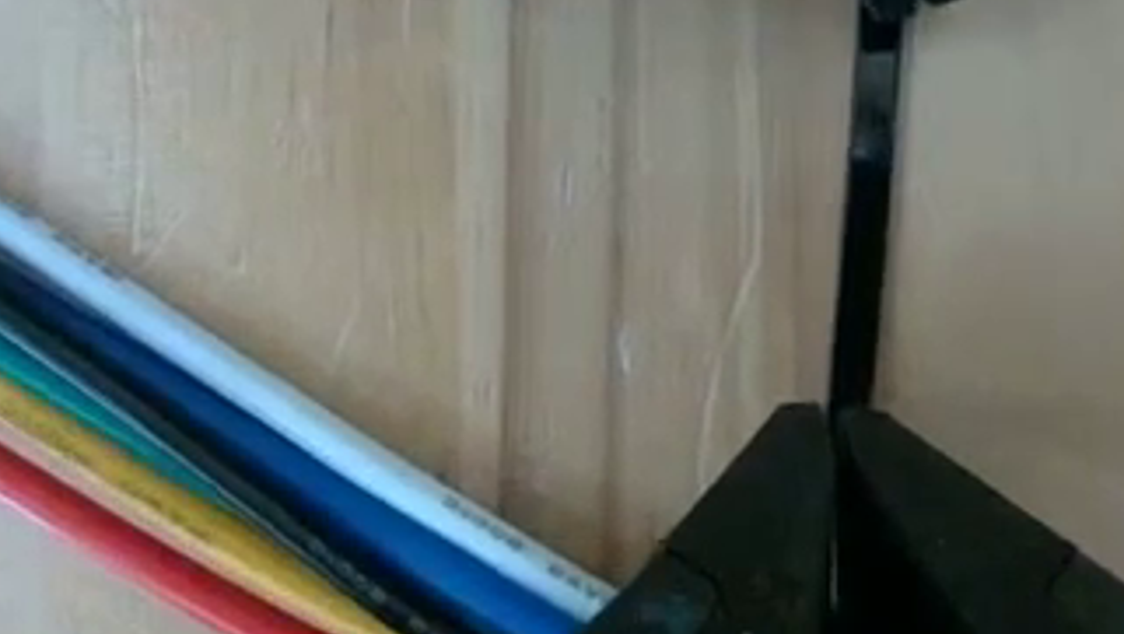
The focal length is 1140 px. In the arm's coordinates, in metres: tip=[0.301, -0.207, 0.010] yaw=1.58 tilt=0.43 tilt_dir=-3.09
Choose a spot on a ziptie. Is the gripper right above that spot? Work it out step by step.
Ziptie: at (859, 264)
Going straight down, the gripper lands at: (832, 449)
Gap right in the picture ≈ 0.003 m
Gap up in the picture ≈ 0.018 m
Picture right, in the arm's axes = (cos(yaw), sin(yaw)) = (cos(1.58), sin(1.58)) = (-0.009, 1.000)
Picture up, in the arm's axes = (-sin(yaw), cos(yaw)) = (-1.000, -0.009)
Move = gap right · picture right + gap up · picture up = 0.003 · (-0.009, 1.000) + 0.018 · (-1.000, -0.009) = (-0.018, 0.003) m
Target = tip + move = (0.301, -0.207) + (-0.018, 0.003) = (0.283, -0.204) m
Distance to move = √((-0.018)² + 0.003²) = 0.018 m
Lined up (within 0.02 m)? 0.018 < 0.02, so yes
